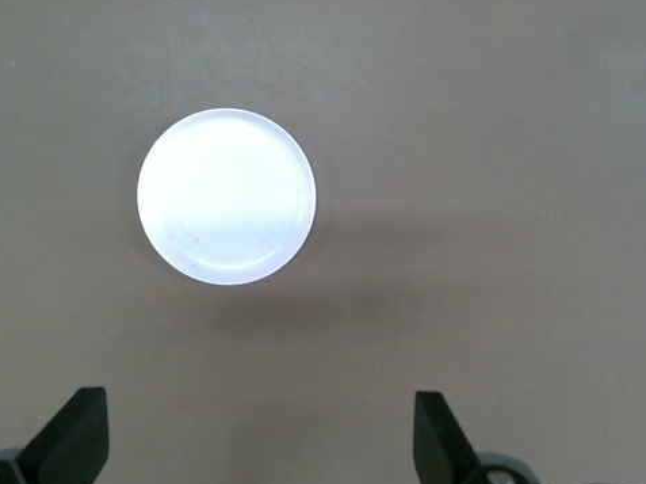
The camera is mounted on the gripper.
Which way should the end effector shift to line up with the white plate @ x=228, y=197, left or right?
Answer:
left
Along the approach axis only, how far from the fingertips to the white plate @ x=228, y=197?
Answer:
403 millimeters
